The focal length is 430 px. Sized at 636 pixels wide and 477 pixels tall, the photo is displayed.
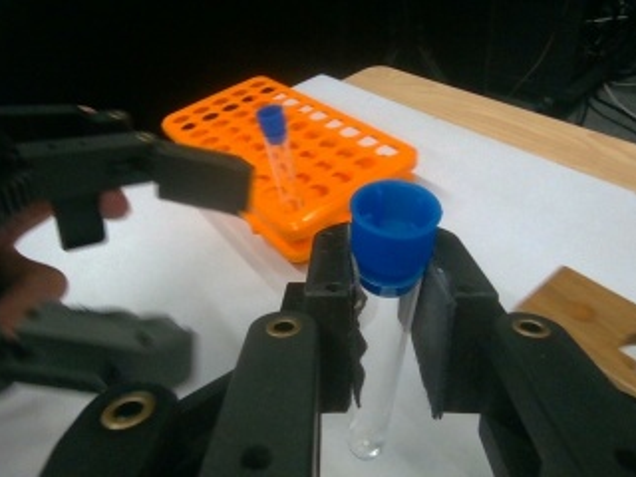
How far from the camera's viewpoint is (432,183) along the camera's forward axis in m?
0.37

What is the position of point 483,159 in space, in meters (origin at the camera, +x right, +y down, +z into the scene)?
(0.148, -0.070, 0.377)

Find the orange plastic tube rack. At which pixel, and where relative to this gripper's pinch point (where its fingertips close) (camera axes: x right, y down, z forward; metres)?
(336,150), offset (0.001, -0.076, 0.229)

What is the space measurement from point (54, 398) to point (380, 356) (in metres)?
0.27

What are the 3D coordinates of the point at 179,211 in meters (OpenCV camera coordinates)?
(-0.126, -0.025, 0.401)

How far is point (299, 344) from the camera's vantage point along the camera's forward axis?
0.202ft

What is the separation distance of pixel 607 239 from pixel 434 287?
0.28 m

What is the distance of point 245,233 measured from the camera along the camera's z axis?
36.1cm

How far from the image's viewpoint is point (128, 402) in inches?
2.25

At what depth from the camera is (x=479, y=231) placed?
1.036ft

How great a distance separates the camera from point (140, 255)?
0.36 meters

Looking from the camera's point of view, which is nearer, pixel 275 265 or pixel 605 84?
pixel 275 265

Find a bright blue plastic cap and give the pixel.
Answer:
[396, 233]

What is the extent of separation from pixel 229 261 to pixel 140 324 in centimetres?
23.3

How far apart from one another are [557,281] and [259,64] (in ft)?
3.90

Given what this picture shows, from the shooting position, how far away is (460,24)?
54.91 inches

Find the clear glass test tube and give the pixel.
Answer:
(384, 366)

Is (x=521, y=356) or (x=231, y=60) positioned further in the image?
(x=231, y=60)

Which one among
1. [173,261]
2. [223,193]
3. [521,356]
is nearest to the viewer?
[521,356]

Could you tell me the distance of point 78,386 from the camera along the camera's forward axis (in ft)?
0.37
